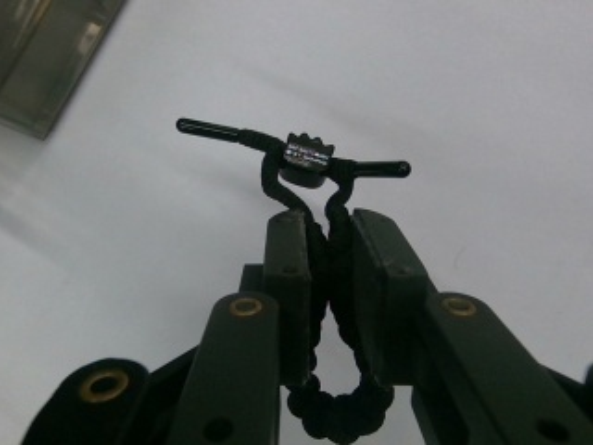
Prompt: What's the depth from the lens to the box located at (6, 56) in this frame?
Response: Approximately 5.8 inches.

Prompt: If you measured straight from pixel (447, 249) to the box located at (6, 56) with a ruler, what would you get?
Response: Best guess: 7.3 inches.

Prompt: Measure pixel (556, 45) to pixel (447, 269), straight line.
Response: approx 4.2 inches

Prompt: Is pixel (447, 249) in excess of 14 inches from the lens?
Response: no

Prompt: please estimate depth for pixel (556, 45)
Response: I'd estimate 6.7 inches.

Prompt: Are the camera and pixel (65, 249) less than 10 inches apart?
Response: yes

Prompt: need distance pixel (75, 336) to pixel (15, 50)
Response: Straight line: 4.6 inches.

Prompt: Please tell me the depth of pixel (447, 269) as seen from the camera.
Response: Estimated at 6.6 inches.

